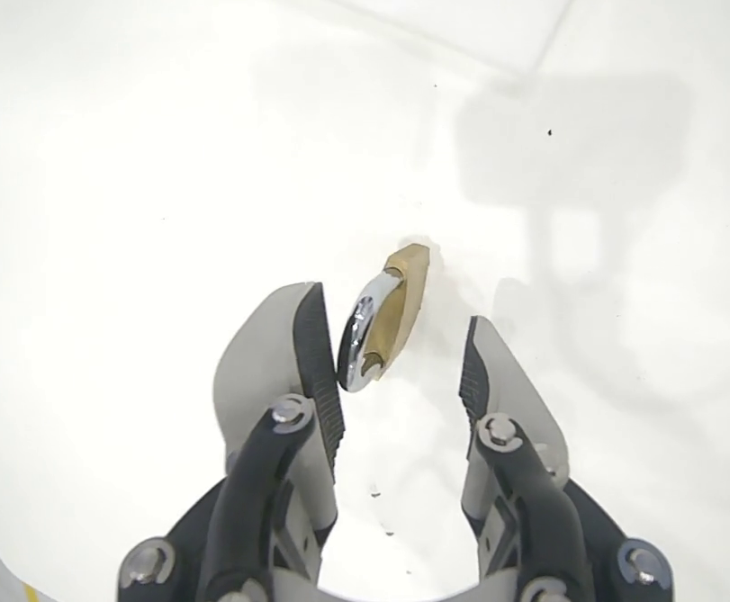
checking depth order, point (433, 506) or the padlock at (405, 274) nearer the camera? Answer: padlock at (405, 274)
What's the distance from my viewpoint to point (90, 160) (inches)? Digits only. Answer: 8.4
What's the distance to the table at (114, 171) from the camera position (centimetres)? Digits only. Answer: 20.9
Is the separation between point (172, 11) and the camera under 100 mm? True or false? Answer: false
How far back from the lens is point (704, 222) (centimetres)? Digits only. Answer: 13.4
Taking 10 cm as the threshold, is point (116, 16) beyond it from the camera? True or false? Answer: true
